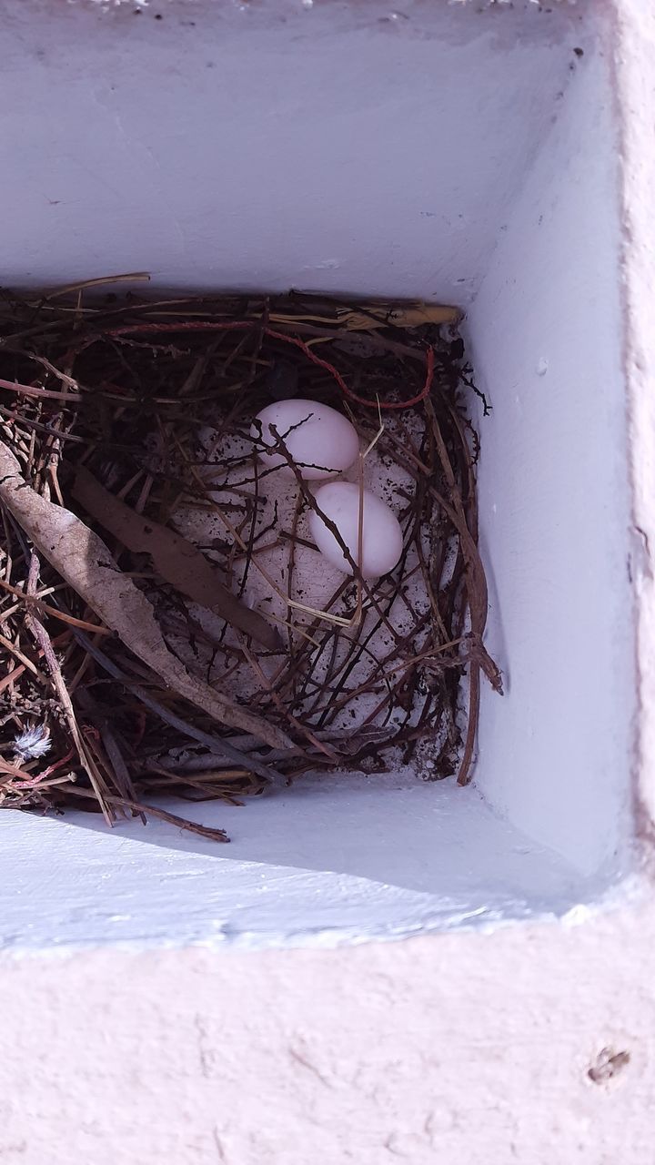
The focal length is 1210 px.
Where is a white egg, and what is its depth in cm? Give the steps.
Location: (307, 438)
Opposite edges: (256, 422), (357, 453)
Span in the image = √((357 - 256)² + (453 - 422)²) = 106 px
True span ≈ 3.9 cm
Distance = focal length × true span / span in the image = 1210 × 3.9 / 106 = 44.5 cm
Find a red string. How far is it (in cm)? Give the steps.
Location: (287, 340)
Opposite edges: (103, 333), (429, 390)
Span in the image = √((429 - 103)² + (390 - 333)²) = 331 px
True span ≈ 11.9 cm
Distance = focal length × true span / span in the image = 1210 × 11.9 / 331 = 43.5 cm
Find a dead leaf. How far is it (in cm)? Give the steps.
Location: (170, 557)
Opposite edges: (75, 481), (277, 645)
Span in the image = √((277 - 75)² + (645 - 481)²) = 260 px
True span ≈ 9.7 cm
Distance = focal length × true span / span in the image = 1210 × 9.7 / 260 = 45.1 cm
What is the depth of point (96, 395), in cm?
44.4
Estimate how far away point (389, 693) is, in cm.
45.3
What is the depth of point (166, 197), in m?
0.381
